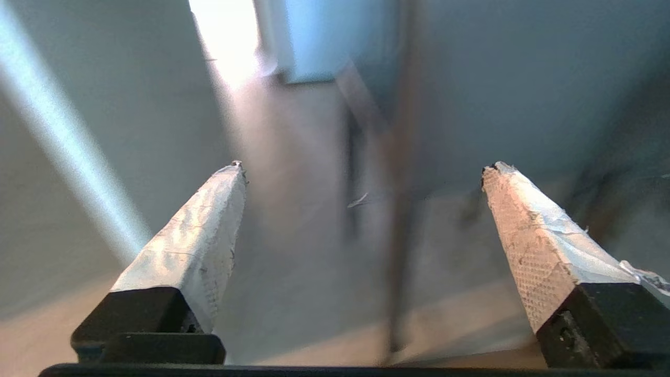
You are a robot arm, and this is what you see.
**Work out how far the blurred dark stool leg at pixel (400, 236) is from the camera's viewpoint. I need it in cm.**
49.3

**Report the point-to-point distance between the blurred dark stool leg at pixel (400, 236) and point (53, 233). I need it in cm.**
126.6

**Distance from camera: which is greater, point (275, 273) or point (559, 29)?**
point (275, 273)

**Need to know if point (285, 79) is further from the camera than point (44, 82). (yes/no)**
Yes.

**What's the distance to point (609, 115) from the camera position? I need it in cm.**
39.5

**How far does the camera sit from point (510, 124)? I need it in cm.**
38.3

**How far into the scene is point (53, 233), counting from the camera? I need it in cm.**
116.6

